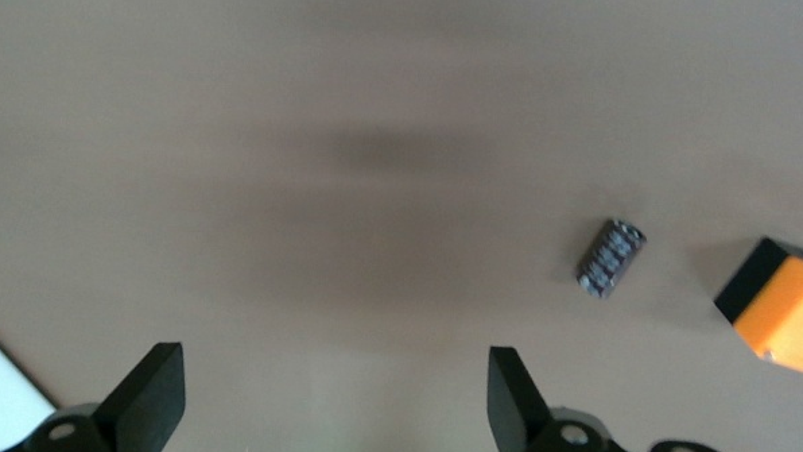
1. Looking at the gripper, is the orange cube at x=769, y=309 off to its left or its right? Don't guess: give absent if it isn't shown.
right
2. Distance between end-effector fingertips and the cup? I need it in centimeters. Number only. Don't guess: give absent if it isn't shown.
absent
